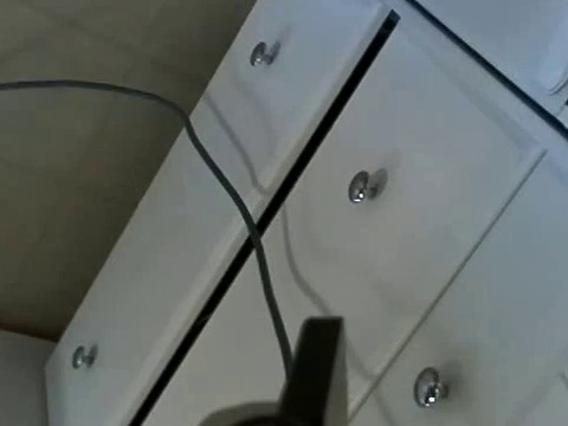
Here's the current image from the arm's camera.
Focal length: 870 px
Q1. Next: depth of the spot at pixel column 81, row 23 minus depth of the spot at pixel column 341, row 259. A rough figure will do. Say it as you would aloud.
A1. forty-five centimetres

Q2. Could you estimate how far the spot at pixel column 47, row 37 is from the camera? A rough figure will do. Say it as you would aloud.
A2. one hundred twenty-five centimetres

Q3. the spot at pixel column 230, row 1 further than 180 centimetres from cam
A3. nope

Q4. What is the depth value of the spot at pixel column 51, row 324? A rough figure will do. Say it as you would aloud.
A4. one hundred forty-nine centimetres

